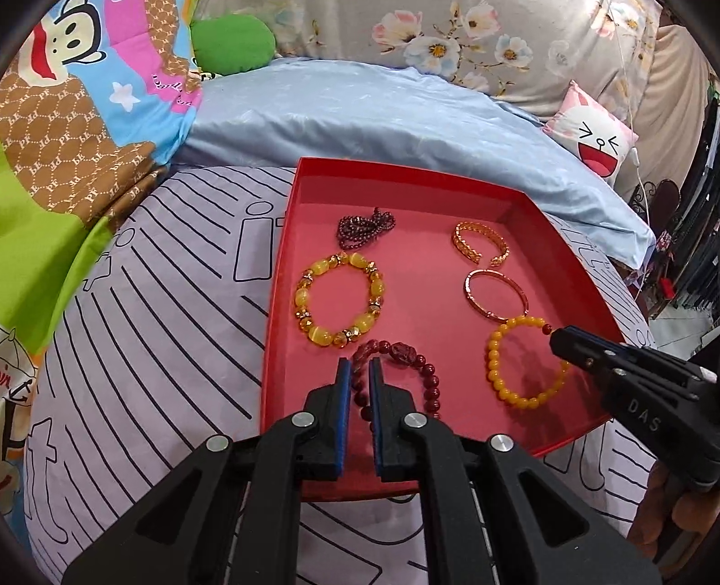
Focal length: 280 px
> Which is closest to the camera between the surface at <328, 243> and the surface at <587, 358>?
surface at <587, 358>
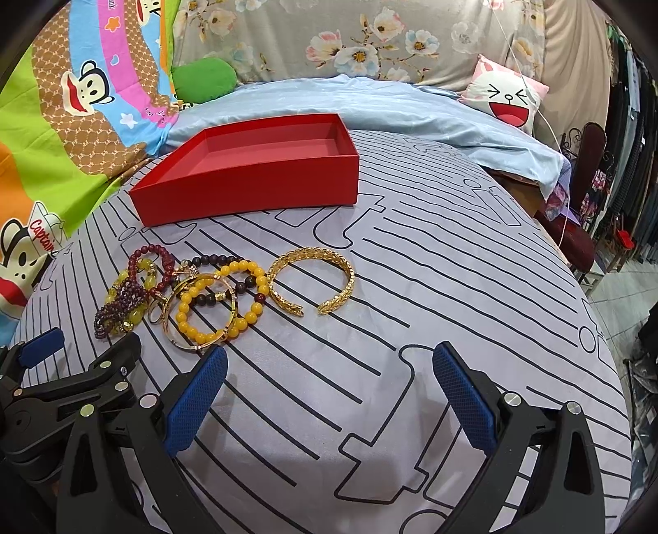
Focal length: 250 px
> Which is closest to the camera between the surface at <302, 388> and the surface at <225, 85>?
surface at <302, 388>
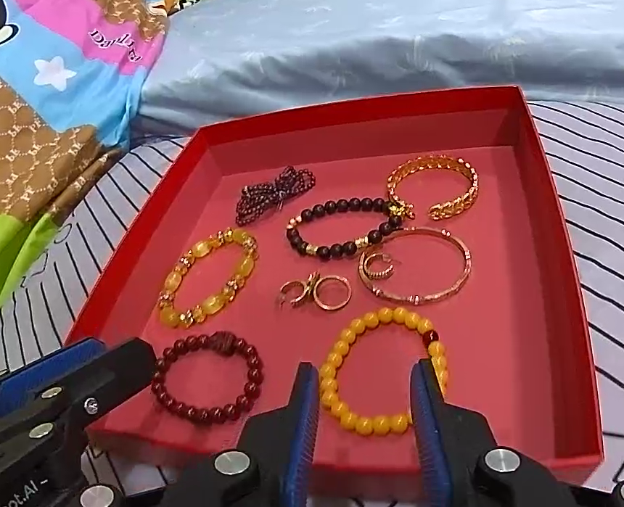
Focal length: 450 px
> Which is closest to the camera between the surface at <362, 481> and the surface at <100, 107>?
surface at <362, 481>
